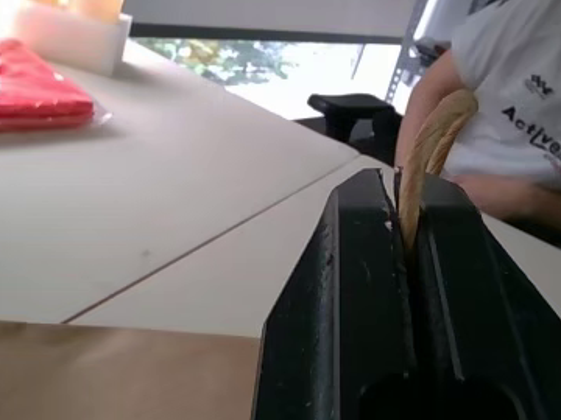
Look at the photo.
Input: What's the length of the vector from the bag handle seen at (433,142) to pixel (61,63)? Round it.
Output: 0.66 metres
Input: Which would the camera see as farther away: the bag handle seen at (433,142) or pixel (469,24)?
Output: pixel (469,24)
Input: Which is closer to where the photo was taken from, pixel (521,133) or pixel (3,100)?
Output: pixel (3,100)
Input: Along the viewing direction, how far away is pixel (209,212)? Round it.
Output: 0.49 metres
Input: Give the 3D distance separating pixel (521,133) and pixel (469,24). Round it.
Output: 0.18 metres
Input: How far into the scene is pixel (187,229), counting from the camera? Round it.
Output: 0.46 metres
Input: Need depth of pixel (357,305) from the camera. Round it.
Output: 0.06 metres
